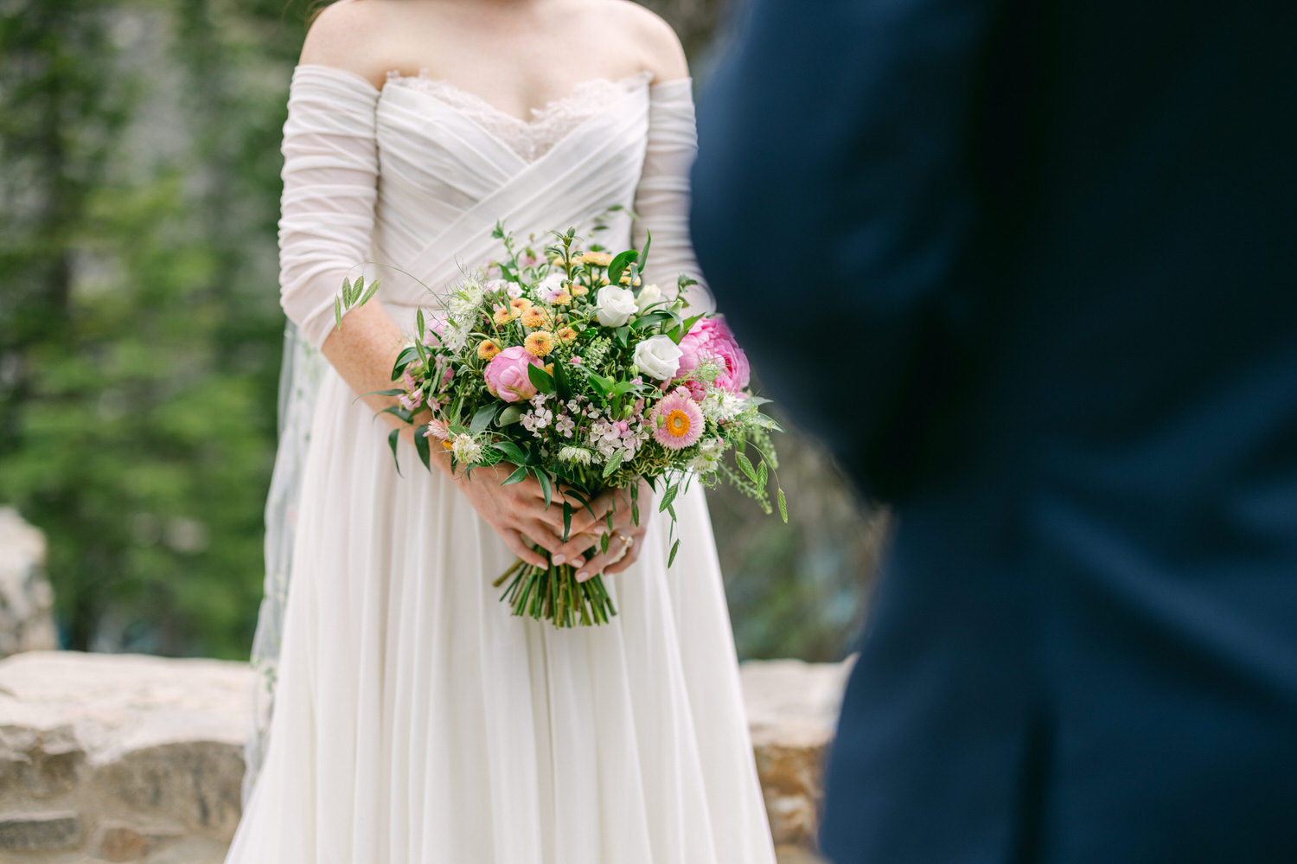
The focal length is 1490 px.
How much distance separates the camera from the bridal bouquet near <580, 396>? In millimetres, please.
1479
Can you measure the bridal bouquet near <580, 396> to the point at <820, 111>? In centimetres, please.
64.1
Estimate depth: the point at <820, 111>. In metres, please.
0.881
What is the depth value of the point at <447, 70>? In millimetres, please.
1679
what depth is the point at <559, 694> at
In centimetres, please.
163.5
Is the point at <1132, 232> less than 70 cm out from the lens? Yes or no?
no
